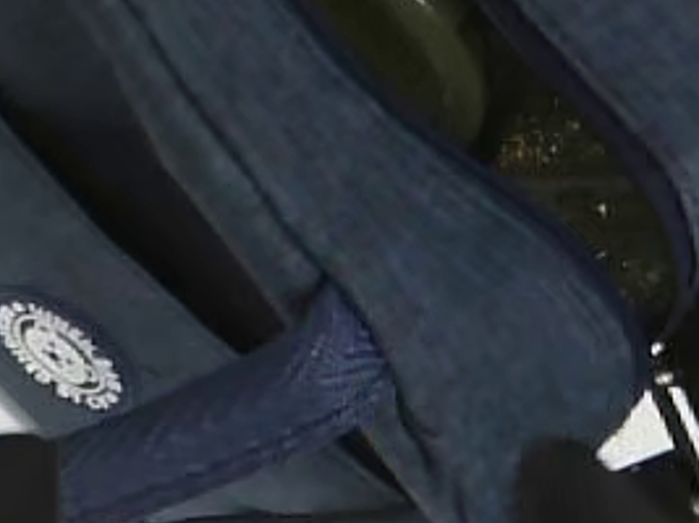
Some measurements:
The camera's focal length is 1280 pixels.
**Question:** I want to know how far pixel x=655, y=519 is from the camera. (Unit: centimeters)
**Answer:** 10.5

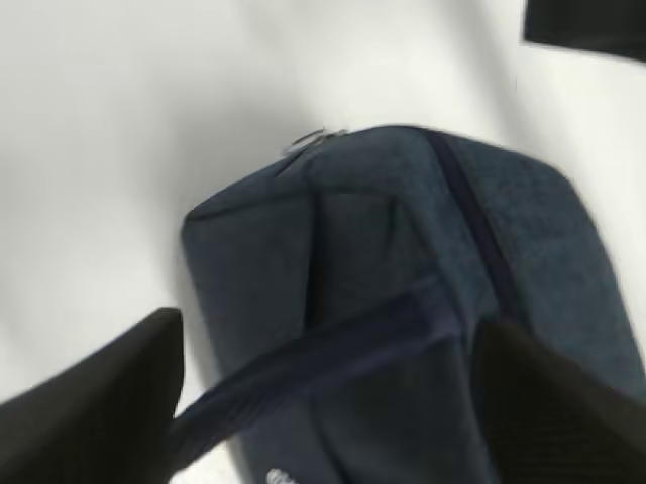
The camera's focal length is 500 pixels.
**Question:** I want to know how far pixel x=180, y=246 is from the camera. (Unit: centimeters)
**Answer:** 31.6

